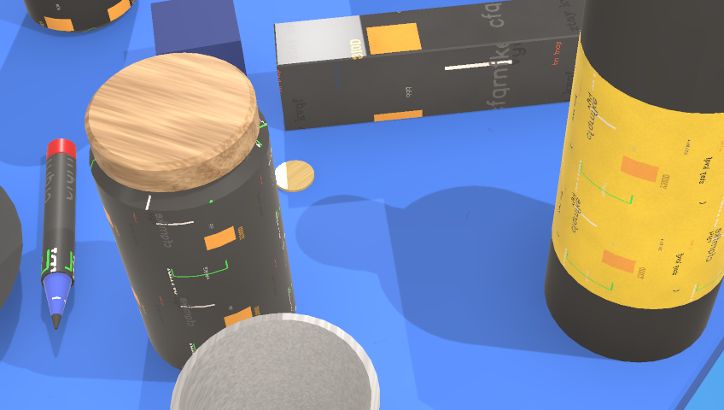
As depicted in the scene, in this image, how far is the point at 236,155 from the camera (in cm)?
37.1

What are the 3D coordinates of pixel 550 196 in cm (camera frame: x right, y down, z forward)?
(9.6, -0.4, 52.2)

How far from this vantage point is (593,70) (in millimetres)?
360

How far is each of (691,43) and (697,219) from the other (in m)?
0.09

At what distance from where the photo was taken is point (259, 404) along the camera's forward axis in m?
0.41

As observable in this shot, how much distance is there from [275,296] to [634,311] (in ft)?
0.49

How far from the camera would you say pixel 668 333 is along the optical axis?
439 millimetres

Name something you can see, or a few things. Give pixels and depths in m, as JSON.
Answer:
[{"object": "marker", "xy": [59, 225], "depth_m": 0.503}, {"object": "coin", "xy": [294, 176], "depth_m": 0.537}]

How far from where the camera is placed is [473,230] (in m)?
0.51

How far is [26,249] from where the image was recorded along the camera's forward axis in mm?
514

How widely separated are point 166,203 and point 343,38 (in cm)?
20.0

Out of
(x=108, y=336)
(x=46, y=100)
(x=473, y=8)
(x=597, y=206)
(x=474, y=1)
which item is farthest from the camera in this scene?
(x=474, y=1)

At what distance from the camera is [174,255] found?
0.39 m

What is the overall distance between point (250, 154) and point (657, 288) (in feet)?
0.56

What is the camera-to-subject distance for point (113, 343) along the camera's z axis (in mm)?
473

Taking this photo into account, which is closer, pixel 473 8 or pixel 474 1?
pixel 473 8

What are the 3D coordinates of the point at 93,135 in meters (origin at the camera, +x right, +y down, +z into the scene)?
(-0.097, -0.025, 0.369)
